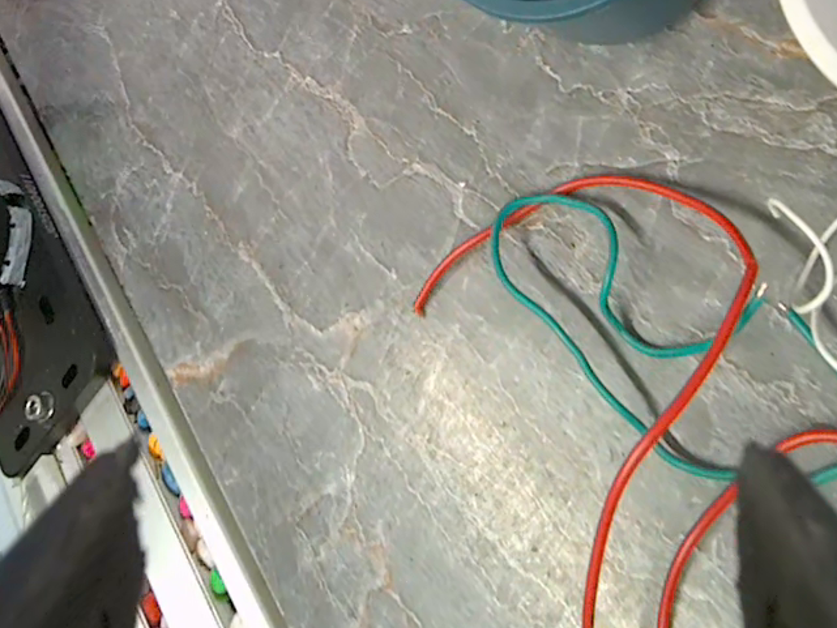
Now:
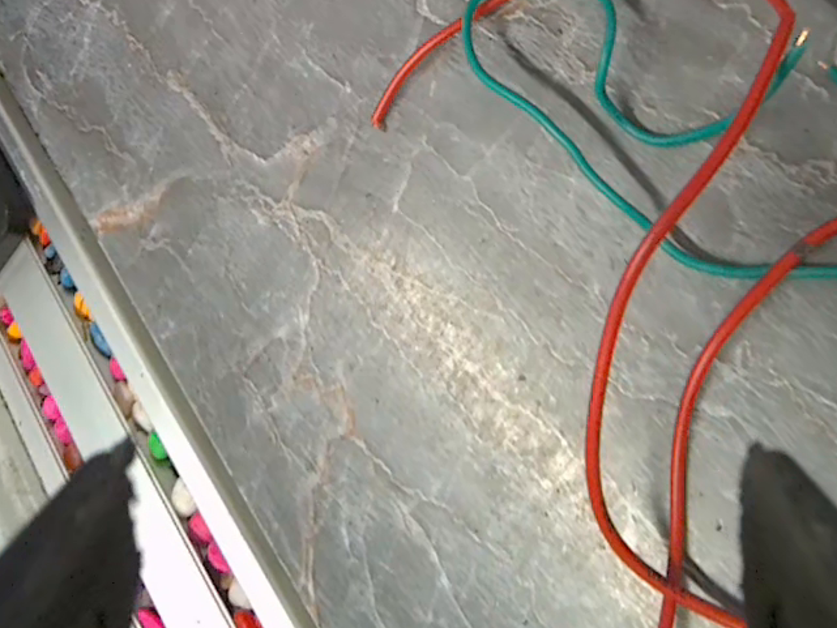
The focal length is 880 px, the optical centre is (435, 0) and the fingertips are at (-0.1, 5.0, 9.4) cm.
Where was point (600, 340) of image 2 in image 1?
[599, 522]
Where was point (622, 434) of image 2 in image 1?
[616, 607]
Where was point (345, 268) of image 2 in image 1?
[387, 436]
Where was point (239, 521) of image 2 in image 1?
out of view
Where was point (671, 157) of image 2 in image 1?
[663, 366]
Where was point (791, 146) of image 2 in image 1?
[760, 367]
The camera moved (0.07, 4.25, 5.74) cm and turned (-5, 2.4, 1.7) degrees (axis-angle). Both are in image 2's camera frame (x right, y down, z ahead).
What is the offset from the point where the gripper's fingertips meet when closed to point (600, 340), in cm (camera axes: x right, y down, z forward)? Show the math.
Match in image 1: (599, 522)
Lens distortion: small, but non-square pixels can throw off triangulation
Depth ≈ 22.7 cm
Right of the camera ≈ 4.3 cm
Down from the camera ≈ 8.2 cm
Offset = (right, down, depth) - fingertips = (4.3, 8.2, 22.7) - (-0.1, 5.0, 9.4) = (4.4, 3.2, 13.3) cm
Would the fingertips close on that exact spot? no
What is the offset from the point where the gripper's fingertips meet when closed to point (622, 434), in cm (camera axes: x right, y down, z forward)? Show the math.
Match in image 1: (616, 607)
Lens distortion: small, but non-square pixels can throw off triangulation
Depth ≈ 21.9 cm
Right of the camera ≈ 4.6 cm
Down from the camera ≈ 10.1 cm
Offset = (right, down, depth) - fingertips = (4.6, 10.1, 21.9) - (-0.1, 5.0, 9.4) = (4.7, 5.1, 12.5) cm
Would the fingertips close on that exact spot? no
